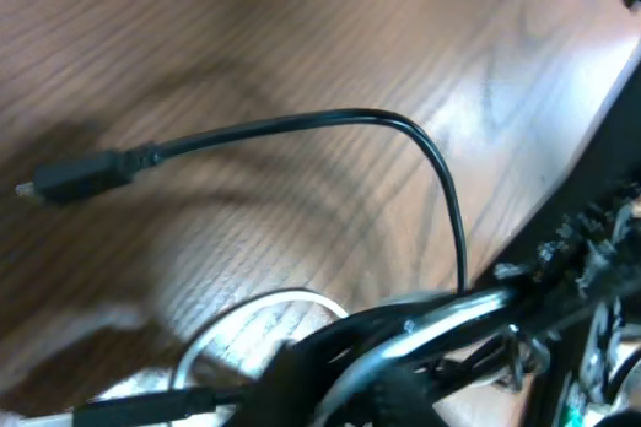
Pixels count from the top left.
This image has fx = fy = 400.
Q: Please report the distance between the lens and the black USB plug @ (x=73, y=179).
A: 107 mm
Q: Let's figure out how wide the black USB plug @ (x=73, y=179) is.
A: 11 mm
